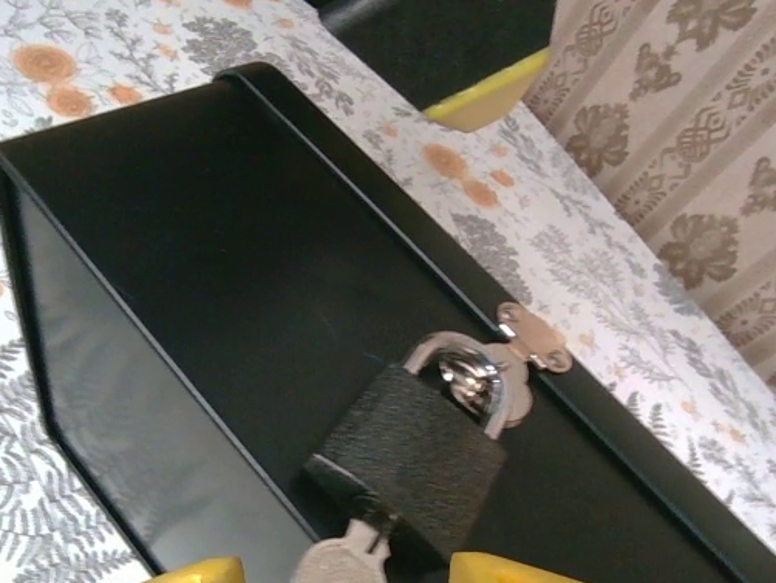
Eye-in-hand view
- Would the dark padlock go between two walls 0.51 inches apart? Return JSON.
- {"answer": false}
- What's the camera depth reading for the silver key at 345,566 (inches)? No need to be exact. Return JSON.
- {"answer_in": 4}
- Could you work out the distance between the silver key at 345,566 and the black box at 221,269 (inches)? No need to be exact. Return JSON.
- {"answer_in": 3}
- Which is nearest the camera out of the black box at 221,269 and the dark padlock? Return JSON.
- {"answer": "dark padlock"}
